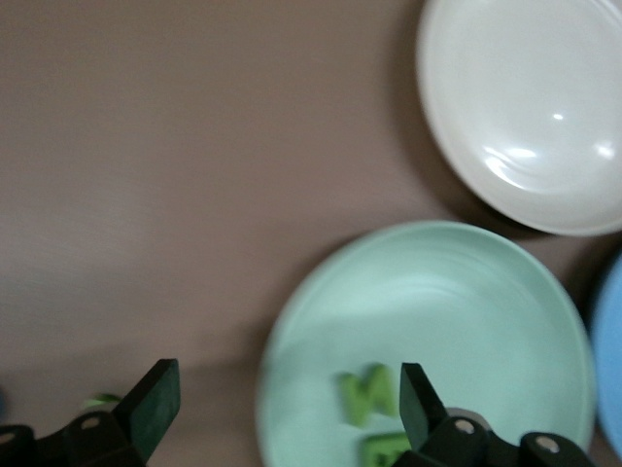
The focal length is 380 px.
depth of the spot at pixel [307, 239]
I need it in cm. Approximately 22.5 centimetres
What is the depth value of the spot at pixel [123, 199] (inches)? Approximately 8.2 inches
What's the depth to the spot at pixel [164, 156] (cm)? Approximately 21.3 centimetres
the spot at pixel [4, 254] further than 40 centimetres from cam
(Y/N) N
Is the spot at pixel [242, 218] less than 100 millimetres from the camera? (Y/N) N
